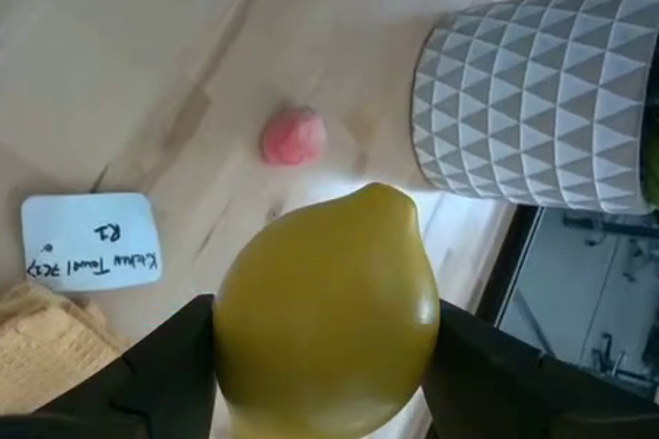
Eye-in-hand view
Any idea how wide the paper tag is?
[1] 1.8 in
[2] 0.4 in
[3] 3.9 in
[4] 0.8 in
1

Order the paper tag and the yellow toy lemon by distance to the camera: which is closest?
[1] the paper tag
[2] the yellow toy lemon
2

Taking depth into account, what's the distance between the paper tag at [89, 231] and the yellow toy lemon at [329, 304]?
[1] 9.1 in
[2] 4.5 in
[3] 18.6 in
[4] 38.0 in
2

